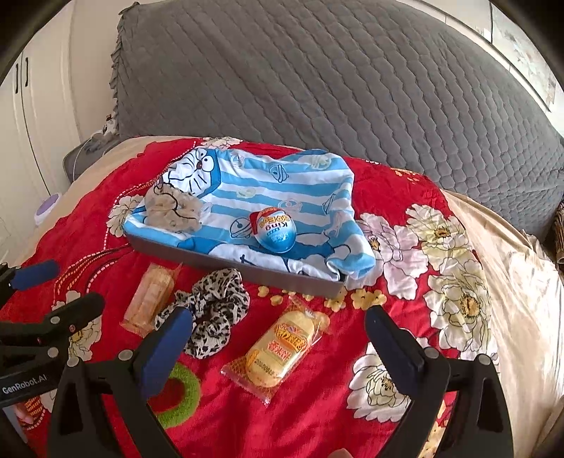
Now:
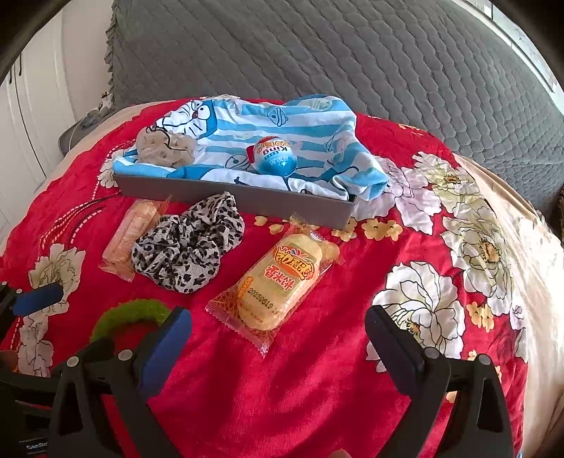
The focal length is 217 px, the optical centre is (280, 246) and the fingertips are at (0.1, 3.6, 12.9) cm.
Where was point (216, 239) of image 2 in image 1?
[226, 312]
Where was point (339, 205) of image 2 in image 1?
[331, 284]
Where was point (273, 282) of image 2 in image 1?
[274, 354]
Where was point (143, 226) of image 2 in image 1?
[160, 294]
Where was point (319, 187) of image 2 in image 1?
[315, 269]
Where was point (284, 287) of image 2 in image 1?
[283, 358]
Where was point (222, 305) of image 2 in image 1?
[234, 369]
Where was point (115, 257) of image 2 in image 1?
[137, 321]
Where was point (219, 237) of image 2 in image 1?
[229, 312]
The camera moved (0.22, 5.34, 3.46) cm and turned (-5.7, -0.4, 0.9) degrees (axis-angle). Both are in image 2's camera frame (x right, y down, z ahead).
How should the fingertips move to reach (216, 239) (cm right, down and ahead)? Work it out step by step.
Same point in image 1: (226, 312)
Lens distortion: too large to triangulate
Estimated depth ≈ 18.1 cm
Right of the camera ≈ -5.5 cm
Down from the camera ≈ -0.6 cm
From the fingertips = (right, down, depth) − fingertips = (-5.5, -0.6, 18.1) − (0.1, 3.6, 12.9) = (-5.6, -4.2, 5.2) cm
Would closing now pinch that exact spot? no
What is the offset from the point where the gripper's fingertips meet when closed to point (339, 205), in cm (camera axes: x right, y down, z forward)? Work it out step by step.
Same point in image 1: (331, 284)
Lens distortion: small
Without the rotation = (331, 284) rotated by (5.7, 0.4, -0.9) degrees = (332, 261)
Disparity in y = 261 − 205 = 56 px
Pixels from centre = 261 − 246 = 15 px
Depth = (focal length × move down − pixels from centre × move ahead) / disparity = (217 × 5.34 − 15 × 3.46) / 56 = (1158.78 − 51.9) / 56 = 1106.88 / 56 = 19.8 cm
Right of the camera ≈ 5.6 cm
Down from the camera ≈ -3.8 cm
From the fingertips = (right, down, depth) − fingertips = (5.6, -3.8, 19.8) − (0.1, 3.6, 12.9) = (5.5, -7.4, 6.9) cm
Would closing now pinch that exact spot? no
